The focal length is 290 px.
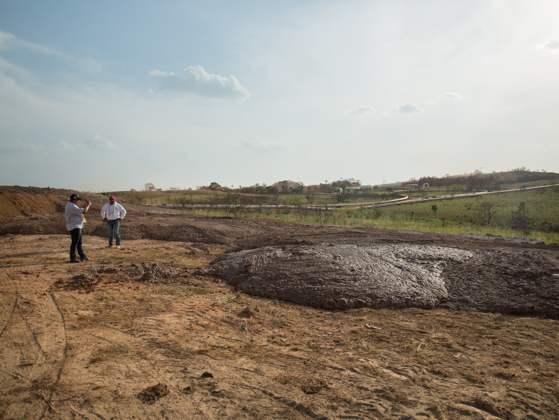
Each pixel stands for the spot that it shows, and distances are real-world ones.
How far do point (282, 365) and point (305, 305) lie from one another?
85.3 inches

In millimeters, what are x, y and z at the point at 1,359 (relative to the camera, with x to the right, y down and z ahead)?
(-2848, 1528, 3119)

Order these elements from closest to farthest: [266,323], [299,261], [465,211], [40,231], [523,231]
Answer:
1. [266,323]
2. [299,261]
3. [40,231]
4. [523,231]
5. [465,211]

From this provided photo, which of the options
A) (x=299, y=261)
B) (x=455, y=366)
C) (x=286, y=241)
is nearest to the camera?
(x=455, y=366)

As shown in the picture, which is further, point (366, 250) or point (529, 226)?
point (529, 226)

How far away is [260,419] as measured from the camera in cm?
230

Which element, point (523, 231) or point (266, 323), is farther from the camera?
point (523, 231)

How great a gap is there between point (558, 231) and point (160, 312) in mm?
22132

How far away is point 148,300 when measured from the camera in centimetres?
519

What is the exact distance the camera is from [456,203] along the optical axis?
1425 inches

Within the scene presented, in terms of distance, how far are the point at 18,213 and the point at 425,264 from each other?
18141 millimetres

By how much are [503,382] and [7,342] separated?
17.3ft

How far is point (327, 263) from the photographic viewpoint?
604 centimetres

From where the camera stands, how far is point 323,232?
12.7 metres

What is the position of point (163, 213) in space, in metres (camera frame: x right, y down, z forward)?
(-7.67, 0.23, 19.74)

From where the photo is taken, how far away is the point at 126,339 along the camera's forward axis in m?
3.64

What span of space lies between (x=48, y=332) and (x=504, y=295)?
7075mm

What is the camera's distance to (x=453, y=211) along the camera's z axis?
102ft

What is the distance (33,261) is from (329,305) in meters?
7.54

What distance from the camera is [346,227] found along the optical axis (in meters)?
15.9

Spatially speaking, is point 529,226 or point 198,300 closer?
point 198,300

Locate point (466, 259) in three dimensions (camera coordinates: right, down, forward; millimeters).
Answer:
(4321, 1144, 6562)

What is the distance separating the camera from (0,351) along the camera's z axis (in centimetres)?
327
